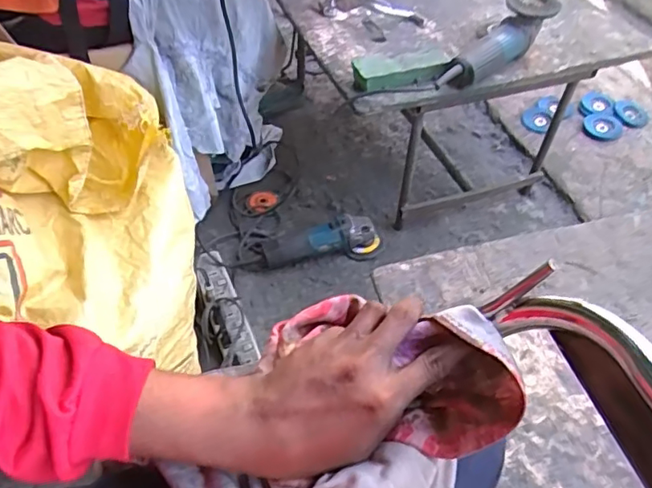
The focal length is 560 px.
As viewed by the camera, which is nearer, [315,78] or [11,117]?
[11,117]

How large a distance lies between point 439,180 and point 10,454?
1.20 meters

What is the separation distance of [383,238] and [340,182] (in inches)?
8.39

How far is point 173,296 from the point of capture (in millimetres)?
948

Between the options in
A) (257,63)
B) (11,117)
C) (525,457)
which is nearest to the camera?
(525,457)

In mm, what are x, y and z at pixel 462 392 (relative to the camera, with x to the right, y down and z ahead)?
(87, 94, 355)

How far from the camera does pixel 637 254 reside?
677 mm

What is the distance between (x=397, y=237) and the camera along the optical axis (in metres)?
1.28

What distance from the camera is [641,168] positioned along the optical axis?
1396 mm

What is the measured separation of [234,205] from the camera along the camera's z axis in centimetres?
133.2

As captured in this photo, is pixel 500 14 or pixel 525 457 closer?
pixel 525 457

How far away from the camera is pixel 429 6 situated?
1.21 meters

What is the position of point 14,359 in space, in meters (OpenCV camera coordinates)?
(-0.179, 0.066, 0.322)

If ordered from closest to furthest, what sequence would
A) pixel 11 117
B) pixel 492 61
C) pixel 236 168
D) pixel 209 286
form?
pixel 11 117, pixel 492 61, pixel 209 286, pixel 236 168

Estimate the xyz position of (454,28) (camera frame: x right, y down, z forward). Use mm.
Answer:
(266, -445, 1159)

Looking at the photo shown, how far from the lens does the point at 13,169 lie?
2.908 feet

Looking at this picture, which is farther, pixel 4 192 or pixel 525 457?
pixel 4 192

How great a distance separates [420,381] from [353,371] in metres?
0.04

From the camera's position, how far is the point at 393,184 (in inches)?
54.30

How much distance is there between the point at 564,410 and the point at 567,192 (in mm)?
921

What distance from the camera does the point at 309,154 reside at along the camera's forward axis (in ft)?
4.89

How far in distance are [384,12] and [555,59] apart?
1.182ft

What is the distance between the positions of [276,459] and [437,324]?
124 millimetres
